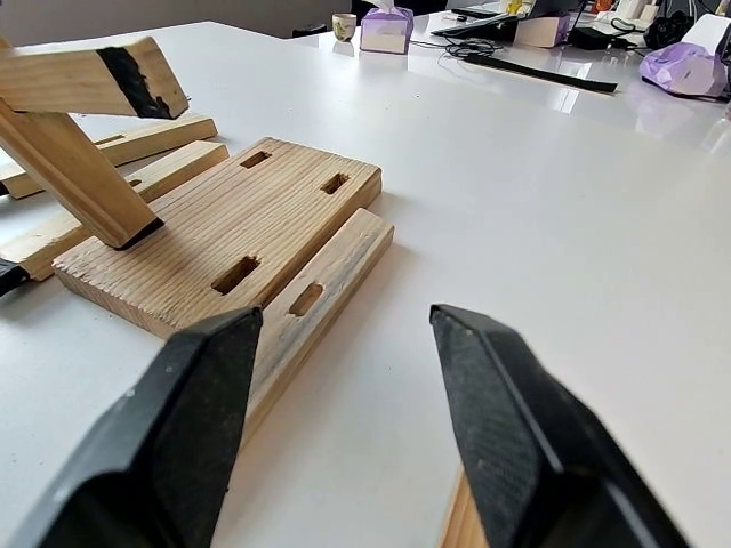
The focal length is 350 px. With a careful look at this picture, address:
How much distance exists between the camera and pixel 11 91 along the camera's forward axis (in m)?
0.157

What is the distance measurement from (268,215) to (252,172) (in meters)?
0.059

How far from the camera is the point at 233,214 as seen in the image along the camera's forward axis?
22.6cm

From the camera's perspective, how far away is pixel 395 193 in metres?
0.298

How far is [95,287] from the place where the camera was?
0.180 meters

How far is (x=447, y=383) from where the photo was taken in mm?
91

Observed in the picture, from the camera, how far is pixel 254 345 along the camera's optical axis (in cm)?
9.8

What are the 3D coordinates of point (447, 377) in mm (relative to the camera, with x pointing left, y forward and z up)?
(-23, 91, -22)

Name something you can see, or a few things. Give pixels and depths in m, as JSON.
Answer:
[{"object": "board", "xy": [216, 223], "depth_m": 0.219}]

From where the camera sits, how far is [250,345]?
95 millimetres

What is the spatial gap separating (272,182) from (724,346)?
30.0cm

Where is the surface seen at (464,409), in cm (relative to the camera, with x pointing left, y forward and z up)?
(-2.3, 7.8, -2.6)

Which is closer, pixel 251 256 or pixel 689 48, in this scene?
pixel 251 256

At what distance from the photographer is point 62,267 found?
189mm

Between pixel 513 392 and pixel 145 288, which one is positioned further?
pixel 145 288

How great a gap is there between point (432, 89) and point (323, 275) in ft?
1.462

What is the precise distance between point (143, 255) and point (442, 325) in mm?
179

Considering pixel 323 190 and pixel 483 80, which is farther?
pixel 483 80
